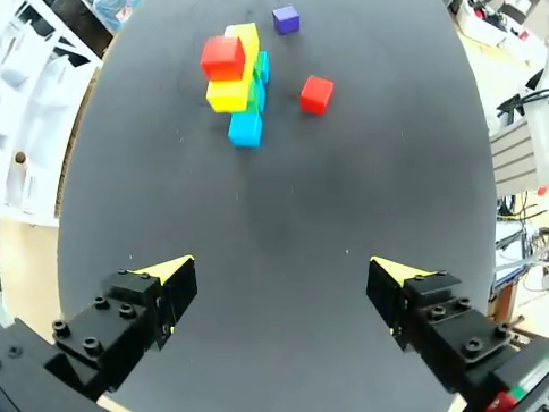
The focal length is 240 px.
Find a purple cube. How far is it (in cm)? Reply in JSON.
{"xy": [286, 17], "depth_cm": 28.6}
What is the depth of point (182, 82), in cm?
31.1
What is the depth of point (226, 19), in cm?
33.4
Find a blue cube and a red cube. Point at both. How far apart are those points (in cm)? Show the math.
Blue cube: at (245, 125), depth ≈ 25.2 cm
Red cube: at (317, 93), depth ≈ 25.5 cm
Gap in the image plane ≈ 8.7 cm
Depth gap = 25.5 - 25.2 = 0.3 cm
Straight-line distance = √(gap in the image plane² + depth gap²) = √(8.7² + 0.3²) = 8.7 cm
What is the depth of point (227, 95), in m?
0.197
